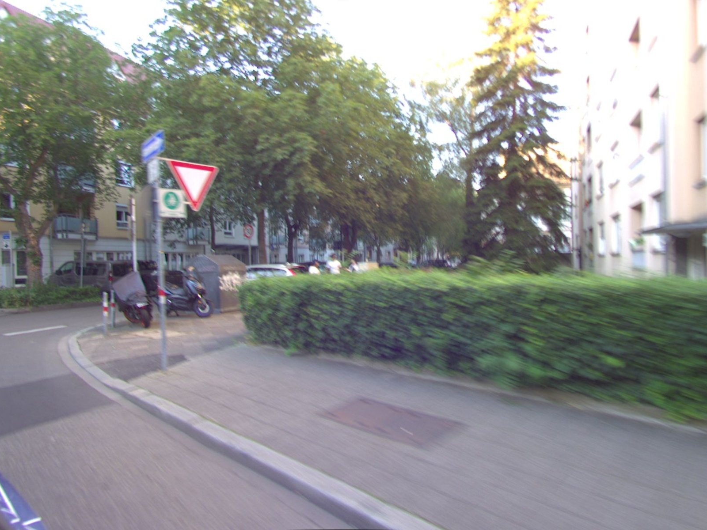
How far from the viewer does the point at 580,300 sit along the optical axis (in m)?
4.17

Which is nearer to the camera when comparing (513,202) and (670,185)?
(670,185)

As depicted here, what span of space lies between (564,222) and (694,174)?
37.6 ft

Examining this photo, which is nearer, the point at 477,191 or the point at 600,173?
the point at 600,173

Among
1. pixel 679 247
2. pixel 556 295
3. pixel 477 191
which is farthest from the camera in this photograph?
pixel 477 191

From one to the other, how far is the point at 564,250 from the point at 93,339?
20052mm

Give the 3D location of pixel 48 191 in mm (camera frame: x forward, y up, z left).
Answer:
(21077, 3435, 14776)

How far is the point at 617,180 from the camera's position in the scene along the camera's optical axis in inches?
664

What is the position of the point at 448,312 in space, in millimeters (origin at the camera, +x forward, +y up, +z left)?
(5298, -550, -1136)

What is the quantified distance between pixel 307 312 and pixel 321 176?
9.92 m

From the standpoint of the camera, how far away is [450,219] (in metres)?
24.7

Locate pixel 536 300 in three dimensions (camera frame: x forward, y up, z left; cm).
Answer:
(440, -34, -181)

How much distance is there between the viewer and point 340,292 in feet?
20.5

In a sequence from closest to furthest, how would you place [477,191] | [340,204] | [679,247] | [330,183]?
[679,247]
[330,183]
[340,204]
[477,191]

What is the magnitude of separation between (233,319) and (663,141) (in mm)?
12190

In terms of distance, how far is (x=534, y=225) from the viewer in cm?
2149

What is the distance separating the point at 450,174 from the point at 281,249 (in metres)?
26.7

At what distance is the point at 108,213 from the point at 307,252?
27491 millimetres

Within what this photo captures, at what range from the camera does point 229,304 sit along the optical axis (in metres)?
13.5

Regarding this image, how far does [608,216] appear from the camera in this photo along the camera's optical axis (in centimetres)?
1943

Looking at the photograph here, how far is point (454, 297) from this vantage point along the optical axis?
5049 millimetres

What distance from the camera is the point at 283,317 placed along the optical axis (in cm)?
725

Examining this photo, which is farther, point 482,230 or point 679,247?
point 482,230
